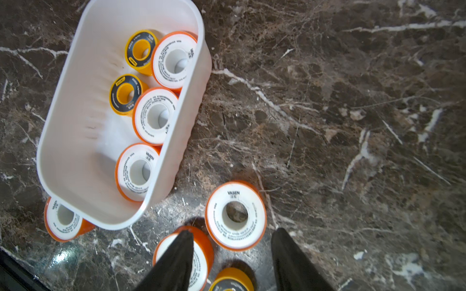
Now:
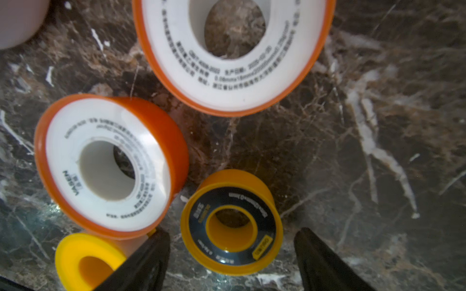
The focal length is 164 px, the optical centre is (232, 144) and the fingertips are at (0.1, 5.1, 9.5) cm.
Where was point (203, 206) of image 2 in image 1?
[218, 287]
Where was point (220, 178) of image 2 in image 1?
[227, 273]
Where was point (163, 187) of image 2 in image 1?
[203, 275]
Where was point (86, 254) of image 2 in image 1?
out of view
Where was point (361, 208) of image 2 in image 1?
out of view
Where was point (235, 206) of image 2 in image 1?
[233, 289]
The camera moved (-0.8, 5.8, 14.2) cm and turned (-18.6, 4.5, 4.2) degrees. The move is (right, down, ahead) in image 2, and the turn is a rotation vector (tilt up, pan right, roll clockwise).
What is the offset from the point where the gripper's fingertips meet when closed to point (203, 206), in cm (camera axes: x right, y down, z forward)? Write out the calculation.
Same point in image 1: (218, 287)
Lens distortion: small, but non-square pixels can throw off triangulation
Estimated depth ~ 9.0 cm
Right of the camera ~ -1.6 cm
Down from the camera ~ 3.2 cm
From the fingertips = (right, down, depth) - fingertips = (-1.6, 3.2, 9.0) - (0.1, 5.1, 9.5) = (-1.7, -1.9, -0.5) cm
Would closing now pinch that exact spot? no
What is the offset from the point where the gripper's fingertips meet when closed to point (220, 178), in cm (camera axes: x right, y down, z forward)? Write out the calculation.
Same point in image 1: (227, 273)
Lens distortion: small, but non-square pixels can throw off triangulation
Estimated depth ~ 9.0 cm
Right of the camera ~ -0.6 cm
Down from the camera ~ 1.7 cm
From the fingertips = (right, down, depth) - fingertips = (-0.6, 1.7, 9.0) - (0.1, 5.1, 9.5) = (-0.7, -3.4, -0.5) cm
Would closing now pinch that exact spot? no
